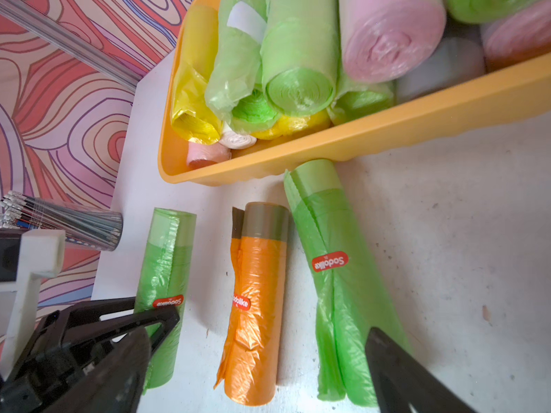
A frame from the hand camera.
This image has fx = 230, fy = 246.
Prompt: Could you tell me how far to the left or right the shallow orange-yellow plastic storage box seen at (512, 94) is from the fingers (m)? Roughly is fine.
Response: Right: 0.10 meters.

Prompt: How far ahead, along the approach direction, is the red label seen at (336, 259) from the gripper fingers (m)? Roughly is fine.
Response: Around 0.06 meters.

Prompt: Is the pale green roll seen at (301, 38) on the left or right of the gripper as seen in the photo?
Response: Right.

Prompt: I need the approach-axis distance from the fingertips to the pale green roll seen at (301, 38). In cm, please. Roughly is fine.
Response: Around 11 centimeters.

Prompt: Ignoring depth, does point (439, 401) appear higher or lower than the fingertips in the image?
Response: Lower.

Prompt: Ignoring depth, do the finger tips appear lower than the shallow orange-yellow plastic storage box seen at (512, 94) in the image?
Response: Yes.

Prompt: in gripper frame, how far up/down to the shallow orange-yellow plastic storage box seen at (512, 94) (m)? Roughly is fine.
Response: Up: 0.08 meters.

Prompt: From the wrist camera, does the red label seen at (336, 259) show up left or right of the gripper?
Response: Right.

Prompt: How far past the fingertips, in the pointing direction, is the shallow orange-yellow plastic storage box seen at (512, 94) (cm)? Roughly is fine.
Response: Around 4 centimeters.

